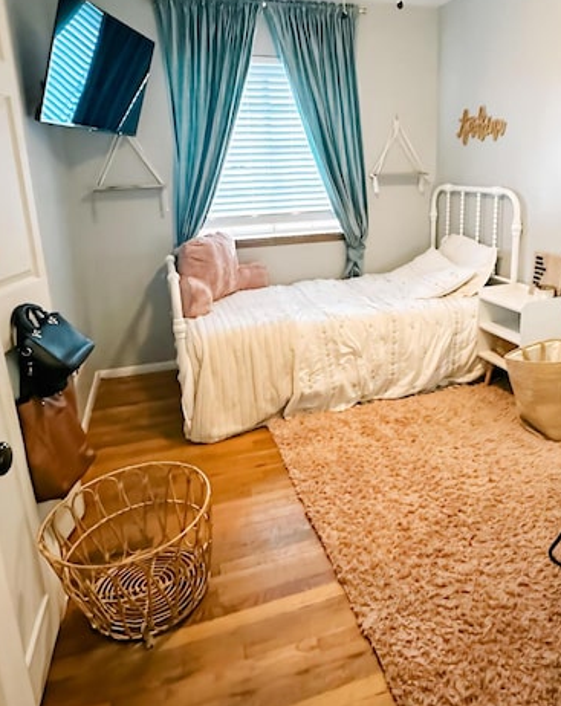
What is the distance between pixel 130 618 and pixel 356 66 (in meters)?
3.41

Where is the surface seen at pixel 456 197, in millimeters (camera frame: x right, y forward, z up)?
(1358, 3438, 1204)

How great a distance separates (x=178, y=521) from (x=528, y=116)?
2770 mm

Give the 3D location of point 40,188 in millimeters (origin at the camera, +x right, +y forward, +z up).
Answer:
(-1167, 2472, 841)

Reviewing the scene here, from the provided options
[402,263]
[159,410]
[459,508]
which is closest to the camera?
[459,508]

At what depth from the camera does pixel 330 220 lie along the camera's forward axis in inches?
146

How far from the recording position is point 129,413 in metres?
3.21

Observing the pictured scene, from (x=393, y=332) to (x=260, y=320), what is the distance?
78 cm

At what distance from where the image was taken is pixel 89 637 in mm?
1874

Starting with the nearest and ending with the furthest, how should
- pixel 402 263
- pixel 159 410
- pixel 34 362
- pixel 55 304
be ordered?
pixel 34 362
pixel 55 304
pixel 159 410
pixel 402 263

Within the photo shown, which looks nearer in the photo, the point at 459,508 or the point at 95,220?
the point at 459,508

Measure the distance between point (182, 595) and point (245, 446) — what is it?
0.94 metres

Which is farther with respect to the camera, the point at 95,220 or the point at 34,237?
the point at 95,220

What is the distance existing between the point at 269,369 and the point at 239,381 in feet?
0.57

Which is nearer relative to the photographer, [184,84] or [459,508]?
[459,508]

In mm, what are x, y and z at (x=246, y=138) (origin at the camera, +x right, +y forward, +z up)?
(-244, 3379, 1589)

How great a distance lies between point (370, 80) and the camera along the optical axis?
3.30 meters

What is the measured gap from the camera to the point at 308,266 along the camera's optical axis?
3.75 m

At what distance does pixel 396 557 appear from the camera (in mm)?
1924

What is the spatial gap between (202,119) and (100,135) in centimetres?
65

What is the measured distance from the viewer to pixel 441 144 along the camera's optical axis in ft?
11.5

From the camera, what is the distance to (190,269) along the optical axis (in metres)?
3.10

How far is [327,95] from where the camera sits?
3.23 meters
